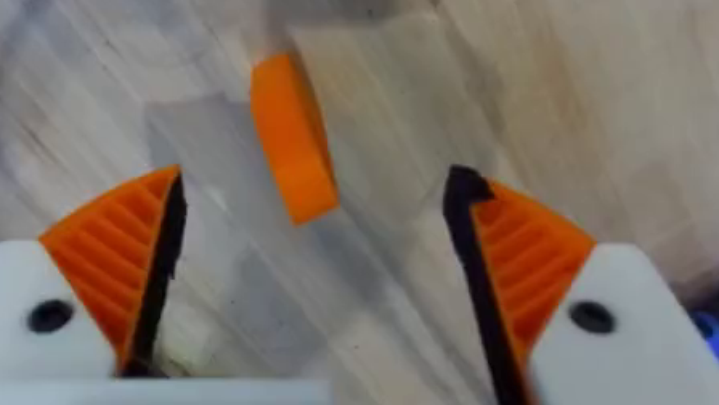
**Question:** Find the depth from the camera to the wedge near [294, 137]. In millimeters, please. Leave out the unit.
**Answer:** 221

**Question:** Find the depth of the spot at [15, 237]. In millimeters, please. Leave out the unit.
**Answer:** 303

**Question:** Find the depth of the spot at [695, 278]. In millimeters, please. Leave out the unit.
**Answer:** 388

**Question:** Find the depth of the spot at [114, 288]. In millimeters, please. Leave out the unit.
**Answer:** 157

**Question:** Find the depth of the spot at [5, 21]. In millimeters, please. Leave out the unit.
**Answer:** 247

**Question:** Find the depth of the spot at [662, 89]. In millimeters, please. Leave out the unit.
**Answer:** 316

